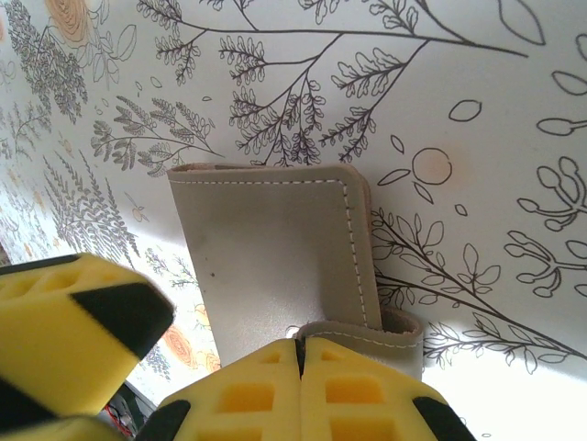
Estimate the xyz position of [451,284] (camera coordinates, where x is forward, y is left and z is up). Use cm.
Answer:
(8.9, -3.9, -1.6)

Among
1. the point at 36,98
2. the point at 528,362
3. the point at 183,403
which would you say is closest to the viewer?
the point at 183,403

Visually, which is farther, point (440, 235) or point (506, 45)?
point (440, 235)

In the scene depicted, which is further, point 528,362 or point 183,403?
point 528,362

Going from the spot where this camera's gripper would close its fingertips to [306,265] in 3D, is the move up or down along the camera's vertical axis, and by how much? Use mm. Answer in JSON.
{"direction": "up", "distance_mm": 23}

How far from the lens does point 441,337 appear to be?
9.7 cm

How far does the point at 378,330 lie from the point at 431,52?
0.07m

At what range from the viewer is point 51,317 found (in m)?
0.10

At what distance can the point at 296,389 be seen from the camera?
6.5 cm

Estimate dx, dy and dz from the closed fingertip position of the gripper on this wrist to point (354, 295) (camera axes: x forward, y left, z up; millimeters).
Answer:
(2, -14, 16)

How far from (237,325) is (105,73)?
0.402 feet

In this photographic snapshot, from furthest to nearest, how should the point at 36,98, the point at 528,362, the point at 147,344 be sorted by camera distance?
the point at 36,98
the point at 147,344
the point at 528,362

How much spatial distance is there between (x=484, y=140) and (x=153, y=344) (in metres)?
0.10

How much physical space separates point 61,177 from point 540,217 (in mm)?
277

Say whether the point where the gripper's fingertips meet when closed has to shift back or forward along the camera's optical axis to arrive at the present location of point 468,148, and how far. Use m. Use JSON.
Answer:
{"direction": "back", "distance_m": 0.019}

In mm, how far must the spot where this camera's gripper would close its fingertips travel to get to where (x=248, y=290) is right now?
36

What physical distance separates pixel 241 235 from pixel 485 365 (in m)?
0.08

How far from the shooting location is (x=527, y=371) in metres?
0.09

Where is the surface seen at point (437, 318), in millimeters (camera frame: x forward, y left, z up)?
(95, -38, -26)

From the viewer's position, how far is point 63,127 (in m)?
0.21

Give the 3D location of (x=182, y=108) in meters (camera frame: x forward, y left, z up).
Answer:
(0.131, 0.042, 0.041)

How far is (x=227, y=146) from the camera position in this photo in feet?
0.40

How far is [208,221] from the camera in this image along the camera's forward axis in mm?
133

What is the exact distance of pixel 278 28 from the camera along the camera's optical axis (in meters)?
0.09

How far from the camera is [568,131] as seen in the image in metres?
0.06

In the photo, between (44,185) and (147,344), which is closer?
(147,344)

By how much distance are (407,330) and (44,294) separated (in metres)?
0.10
